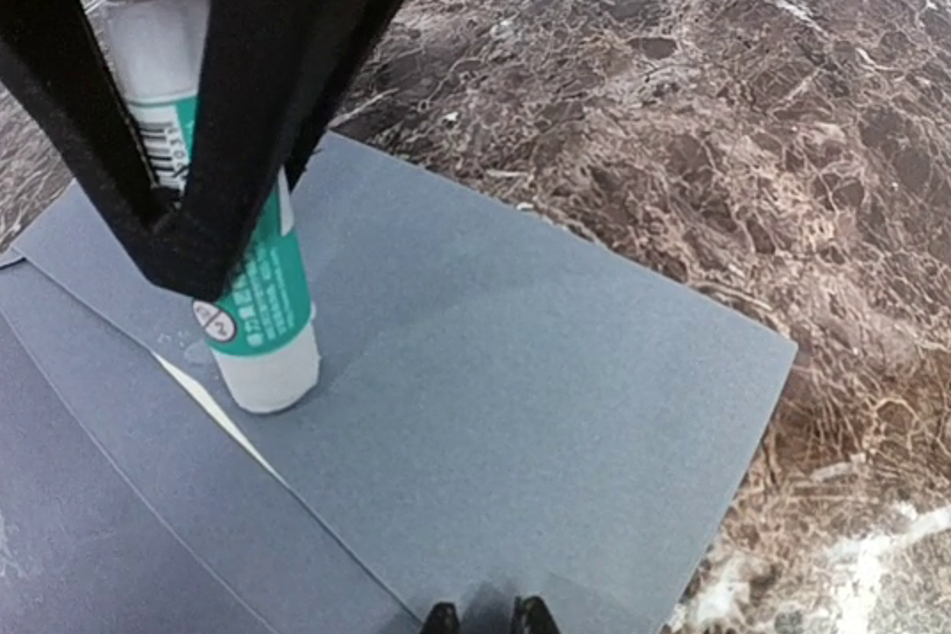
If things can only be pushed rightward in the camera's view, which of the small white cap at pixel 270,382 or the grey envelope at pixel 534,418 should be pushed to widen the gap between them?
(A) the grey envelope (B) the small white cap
(A) the grey envelope
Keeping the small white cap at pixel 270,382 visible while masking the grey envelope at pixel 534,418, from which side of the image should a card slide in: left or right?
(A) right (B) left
(A) right
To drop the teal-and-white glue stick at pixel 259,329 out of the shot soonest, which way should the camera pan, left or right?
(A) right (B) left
(A) right
